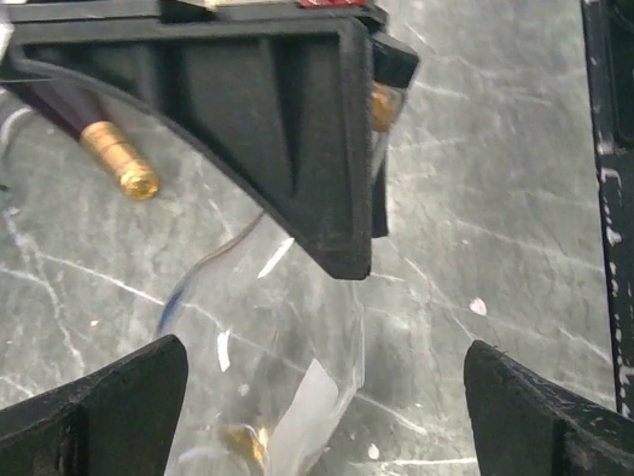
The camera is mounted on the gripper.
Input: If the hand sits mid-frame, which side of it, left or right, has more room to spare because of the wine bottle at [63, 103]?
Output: right
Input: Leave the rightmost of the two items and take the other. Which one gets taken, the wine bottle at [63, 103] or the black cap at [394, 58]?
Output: the wine bottle
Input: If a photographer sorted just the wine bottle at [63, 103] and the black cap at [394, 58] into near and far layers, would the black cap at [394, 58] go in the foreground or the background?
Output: the foreground
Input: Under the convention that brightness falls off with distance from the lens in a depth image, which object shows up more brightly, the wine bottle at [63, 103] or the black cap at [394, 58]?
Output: the black cap
